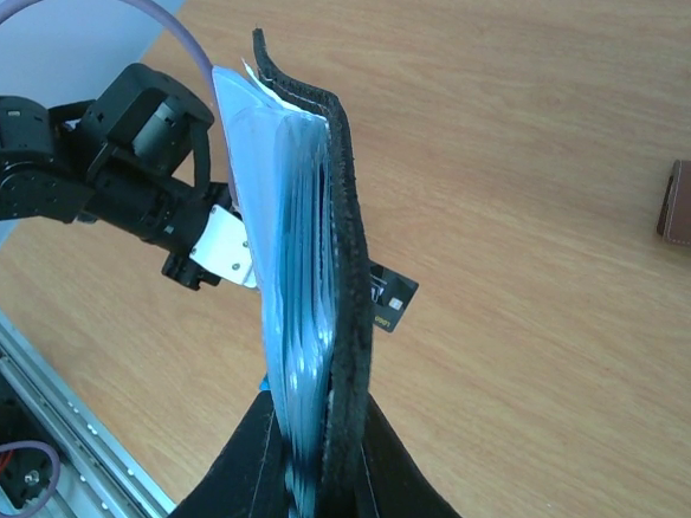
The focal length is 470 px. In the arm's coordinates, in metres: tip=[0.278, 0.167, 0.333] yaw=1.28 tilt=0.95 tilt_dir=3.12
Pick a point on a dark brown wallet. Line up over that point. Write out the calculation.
Dark brown wallet: at (675, 222)
Spot straight below the gripper: (454, 458)
Gap right in the picture ≈ 0.191 m
Gap up in the picture ≈ 0.166 m
Picture right, in the arm's axes = (cos(yaw), sin(yaw)) = (cos(1.28), sin(1.28)) = (0.287, 0.958)
Picture up, in the arm's axes = (-sin(yaw), cos(yaw)) = (-0.958, 0.287)
Move = gap right * picture right + gap up * picture up = 0.191 * (0.287, 0.958) + 0.166 * (-0.958, 0.287) = (-0.104, 0.231) m
Goal = tip + move = (0.278, 0.167) + (-0.104, 0.231) = (0.174, 0.398) m
Distance to move = sqrt((-0.104)^2 + 0.231^2) = 0.253 m
Lined up before the move (within 0.02 m)? 0.253 >= 0.02, so no
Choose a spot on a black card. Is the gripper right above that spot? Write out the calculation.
Black card: at (393, 289)
Spot straight below the gripper: (454, 458)
Gap right in the picture ≈ -0.037 m
Gap up in the picture ≈ 0.148 m
Picture right, in the arm's axes = (cos(yaw), sin(yaw)) = (cos(1.28), sin(1.28)) = (0.287, 0.958)
Picture up, in the arm's axes = (-sin(yaw), cos(yaw)) = (-0.958, 0.287)
Move = gap right * picture right + gap up * picture up = -0.037 * (0.287, 0.958) + 0.148 * (-0.958, 0.287) = (-0.152, 0.007) m
Goal = tip + move = (0.278, 0.167) + (-0.152, 0.007) = (0.126, 0.174) m
Distance to move = sqrt((-0.152)^2 + 0.007^2) = 0.152 m
Lined up (within 0.02 m)? 0.152 >= 0.02, so no
